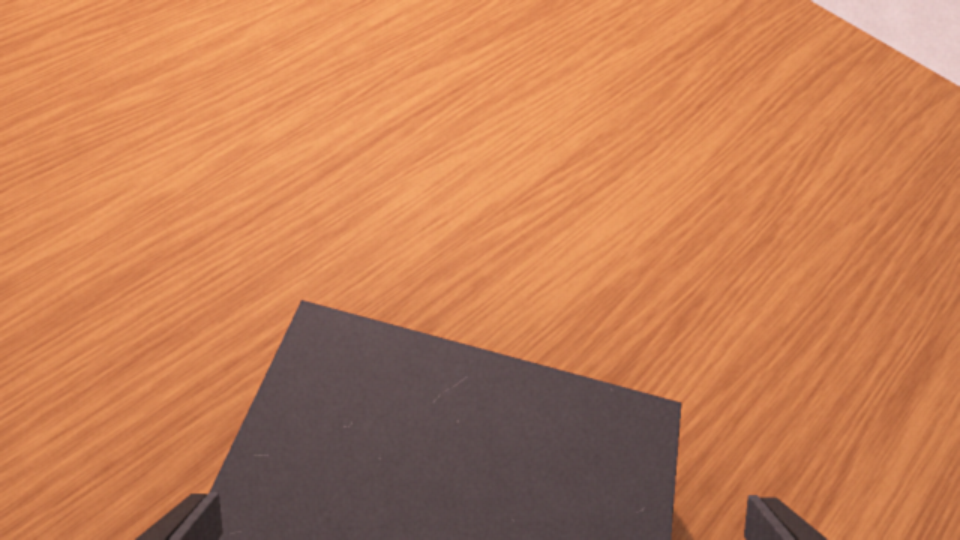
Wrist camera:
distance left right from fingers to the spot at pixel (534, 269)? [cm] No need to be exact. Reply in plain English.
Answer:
Maybe 3 centimeters right.
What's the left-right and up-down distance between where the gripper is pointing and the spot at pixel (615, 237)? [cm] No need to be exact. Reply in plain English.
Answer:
9 centimeters right and 2 centimeters up should do it.
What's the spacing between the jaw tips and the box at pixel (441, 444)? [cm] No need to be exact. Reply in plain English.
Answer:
Close to 12 centimeters.
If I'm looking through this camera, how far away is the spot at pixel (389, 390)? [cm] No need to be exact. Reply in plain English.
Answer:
It's about 23 centimeters away.
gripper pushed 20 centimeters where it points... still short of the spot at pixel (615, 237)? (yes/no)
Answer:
Yes.
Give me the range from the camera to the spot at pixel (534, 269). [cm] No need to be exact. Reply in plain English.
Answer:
36 centimeters from the camera.
